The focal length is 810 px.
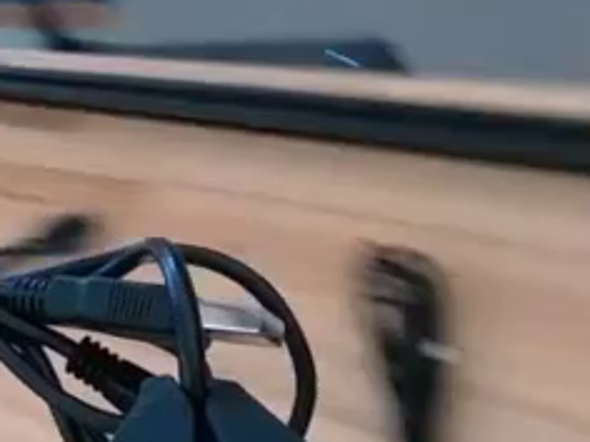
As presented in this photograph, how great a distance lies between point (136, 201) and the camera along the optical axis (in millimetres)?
469

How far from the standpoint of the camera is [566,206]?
0.374 m

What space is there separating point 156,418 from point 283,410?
0.304m

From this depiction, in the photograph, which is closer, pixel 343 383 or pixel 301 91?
pixel 343 383

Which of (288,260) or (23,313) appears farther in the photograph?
(288,260)

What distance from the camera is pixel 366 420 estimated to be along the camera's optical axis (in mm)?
368

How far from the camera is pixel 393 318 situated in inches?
14.75

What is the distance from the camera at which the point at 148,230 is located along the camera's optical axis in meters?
0.457

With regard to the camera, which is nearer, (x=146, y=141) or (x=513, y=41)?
(x=146, y=141)

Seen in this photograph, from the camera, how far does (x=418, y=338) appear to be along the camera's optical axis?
0.360 m

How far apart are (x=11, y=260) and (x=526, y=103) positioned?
0.306 m

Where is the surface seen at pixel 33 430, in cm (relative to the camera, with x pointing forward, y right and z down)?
(43.3, -14.7, 11.9)

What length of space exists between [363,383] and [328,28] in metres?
1.258

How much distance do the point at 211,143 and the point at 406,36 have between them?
3.563ft

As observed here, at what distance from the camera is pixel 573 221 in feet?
1.216

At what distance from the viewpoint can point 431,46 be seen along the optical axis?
1459 mm

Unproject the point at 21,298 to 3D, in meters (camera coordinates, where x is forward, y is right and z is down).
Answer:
(0.136, -0.048, 0.014)

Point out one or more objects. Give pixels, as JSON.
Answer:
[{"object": "cable", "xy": [1, 305]}]
